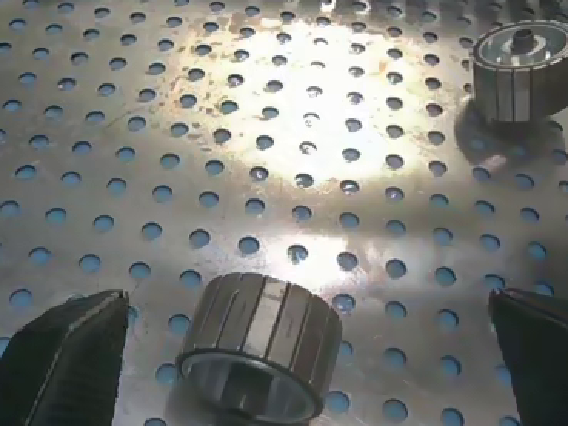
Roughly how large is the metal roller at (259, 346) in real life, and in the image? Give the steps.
Real size ≈ 3.3 cm
Edge pixels: (191, 324), (331, 370)
Size in the image = √((331 - 191)² + (370 - 324)²) = 147 px
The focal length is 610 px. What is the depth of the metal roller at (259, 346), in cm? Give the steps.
Distance from the camera = focal length · real size / size in the image = 610 · 3.3 / 147 = 13.7 cm
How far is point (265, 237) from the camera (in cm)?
18.0
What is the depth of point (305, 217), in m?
0.188
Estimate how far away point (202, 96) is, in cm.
21.4
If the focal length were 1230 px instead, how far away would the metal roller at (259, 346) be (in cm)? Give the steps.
Distance from the camera = focal length · real size / size in the image = 1230 · 3.3 / 147 = 27.6 cm
